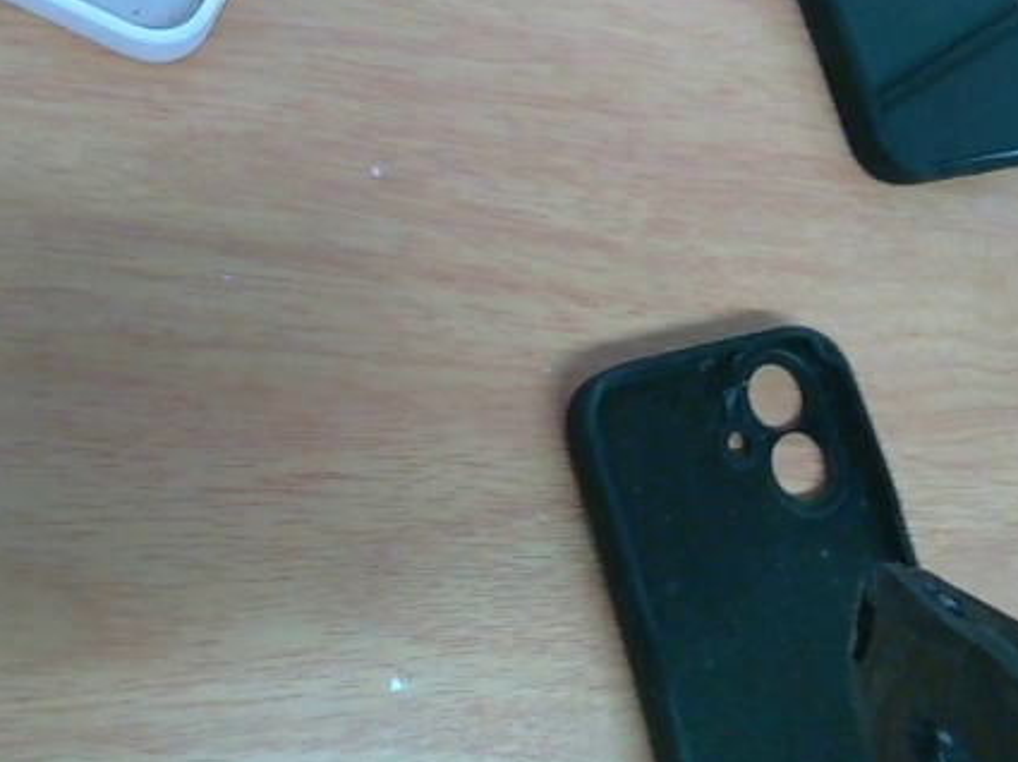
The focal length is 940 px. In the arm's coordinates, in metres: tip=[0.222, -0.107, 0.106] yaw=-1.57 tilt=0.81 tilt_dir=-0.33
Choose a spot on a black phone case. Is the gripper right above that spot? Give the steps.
Black phone case: at (913, 1)
Spot straight below the gripper: (254, 598)
Gap right in the picture ≈ 0.177 m
Gap up in the picture ≈ 0.166 m
Picture right, in the arm's axes = (cos(yaw), sin(yaw)) = (cos(-1.57), sin(-1.57)) = (0.001, -1.000)
Picture up, in the arm's axes = (-sin(yaw), cos(yaw)) = (1.000, 0.001)
Move = gap right * picture right + gap up * picture up = 0.177 * (0.001, -1.000) + 0.166 * (1.000, 0.001) = (0.166, -0.177) m
New position = tip + move = (0.222, -0.107) + (0.166, -0.177) = (0.388, -0.284) m
Length of the move = sqrt(0.166^2 + (-0.177)^2) = 0.243 m
Lined up (within 0.02 m)? 0.243 >= 0.02, so no
